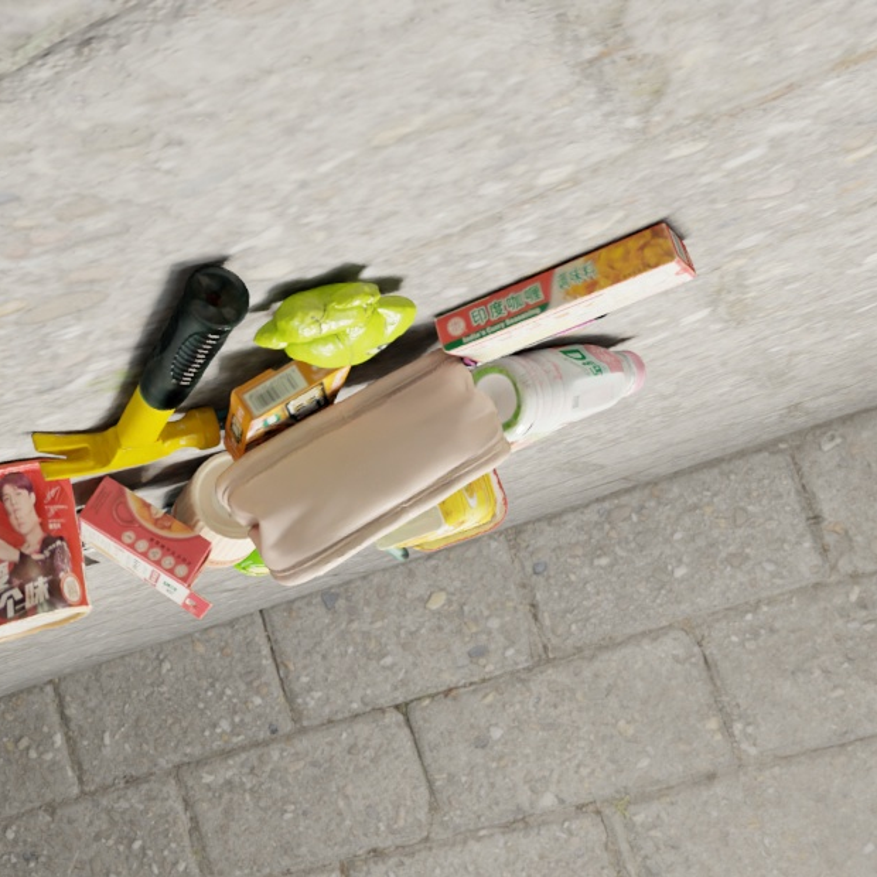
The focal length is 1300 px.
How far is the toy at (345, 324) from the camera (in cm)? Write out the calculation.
Edges: (254, 337), (415, 317)
Actual size ≈ 9.1 cm
Size in pixels = √((415 − 254)² + (337 − 317)²) = 162 px
Depth = focal length × actual size / size in pixels = 1300 × 9.1 / 162 = 73.0 cm
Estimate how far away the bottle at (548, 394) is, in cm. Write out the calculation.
Edges: (496, 413), (640, 357)
Actual size ≈ 12.7 cm
Size in pixels = √((640 − 496)² + (413 − 357)²) = 155 px
Depth = focal length × actual size / size in pixels = 1300 × 12.7 / 155 = 106.5 cm
